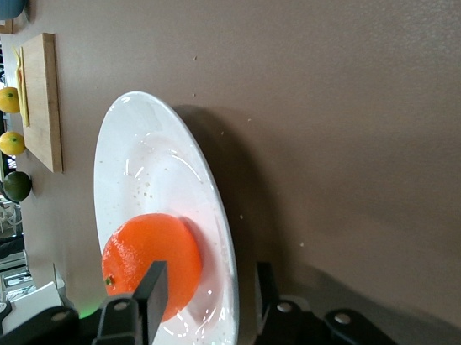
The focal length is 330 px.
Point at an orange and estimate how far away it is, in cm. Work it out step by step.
Pixel: (151, 237)
Edge pixels: (109, 240), (198, 283)
Apparent size = √((198 − 109)² + (283 − 240)²) = 99 px
True size ≈ 6.9 cm
Depth = focal length × true size ÷ apparent size = 330 × 6.9 ÷ 99 = 23.0 cm
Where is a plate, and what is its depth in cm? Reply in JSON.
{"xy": [151, 169], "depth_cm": 28.4}
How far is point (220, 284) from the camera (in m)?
0.218
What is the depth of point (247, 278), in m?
0.208
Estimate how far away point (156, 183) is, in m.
0.285
